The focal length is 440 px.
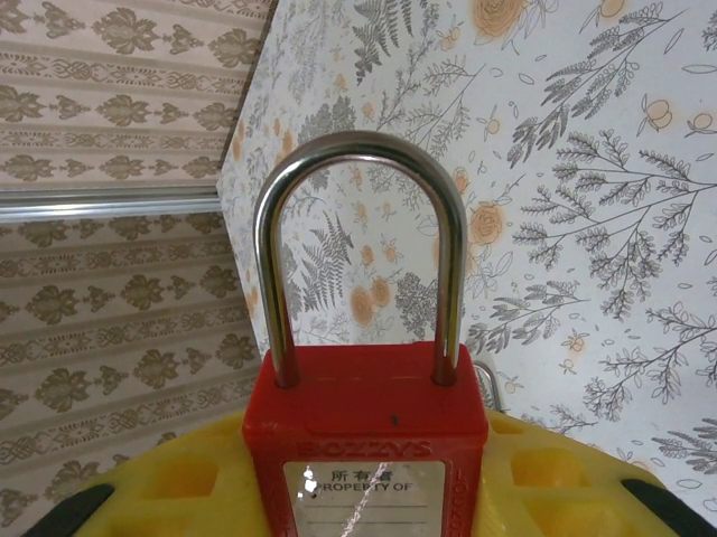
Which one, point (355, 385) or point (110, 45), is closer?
point (355, 385)

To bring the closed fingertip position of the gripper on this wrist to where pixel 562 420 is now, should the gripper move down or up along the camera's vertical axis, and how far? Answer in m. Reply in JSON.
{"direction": "down", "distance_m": 0.060}

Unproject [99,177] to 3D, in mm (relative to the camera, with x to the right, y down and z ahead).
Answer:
(-462, -160, 763)

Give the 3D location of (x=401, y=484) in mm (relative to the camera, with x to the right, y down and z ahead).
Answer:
(7, 38, 76)

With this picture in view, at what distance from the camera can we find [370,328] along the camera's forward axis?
447 millimetres

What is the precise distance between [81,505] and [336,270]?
0.43 meters

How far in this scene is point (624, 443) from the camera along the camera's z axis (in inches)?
9.50

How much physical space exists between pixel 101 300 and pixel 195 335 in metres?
0.17

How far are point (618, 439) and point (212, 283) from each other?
0.75m

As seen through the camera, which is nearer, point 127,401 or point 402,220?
point 402,220

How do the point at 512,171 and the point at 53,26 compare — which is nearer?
the point at 512,171

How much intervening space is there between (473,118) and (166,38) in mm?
462

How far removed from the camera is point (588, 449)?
73 millimetres

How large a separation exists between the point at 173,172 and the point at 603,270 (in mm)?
779

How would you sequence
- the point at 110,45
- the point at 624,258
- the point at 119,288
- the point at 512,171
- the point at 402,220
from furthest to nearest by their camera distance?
the point at 119,288 → the point at 110,45 → the point at 402,220 → the point at 512,171 → the point at 624,258

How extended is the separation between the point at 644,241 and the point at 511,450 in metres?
0.20

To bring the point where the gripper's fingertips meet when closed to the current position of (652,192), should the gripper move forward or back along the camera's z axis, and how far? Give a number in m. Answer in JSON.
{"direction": "forward", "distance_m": 0.121}

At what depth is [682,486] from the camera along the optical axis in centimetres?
21.9

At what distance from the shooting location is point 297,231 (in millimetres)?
563

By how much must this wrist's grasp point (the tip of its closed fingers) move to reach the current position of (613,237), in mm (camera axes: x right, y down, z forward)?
(134, -52, 140)

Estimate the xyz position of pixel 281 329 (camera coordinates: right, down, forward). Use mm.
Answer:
(-14, 11, 77)

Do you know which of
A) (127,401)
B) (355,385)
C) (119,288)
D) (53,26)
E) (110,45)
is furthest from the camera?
(119,288)

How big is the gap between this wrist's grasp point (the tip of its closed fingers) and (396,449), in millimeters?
23

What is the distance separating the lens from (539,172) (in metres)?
0.27

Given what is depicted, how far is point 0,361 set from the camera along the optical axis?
0.65 m

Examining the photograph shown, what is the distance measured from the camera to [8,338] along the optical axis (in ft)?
2.18

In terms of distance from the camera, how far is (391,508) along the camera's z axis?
0.259 feet
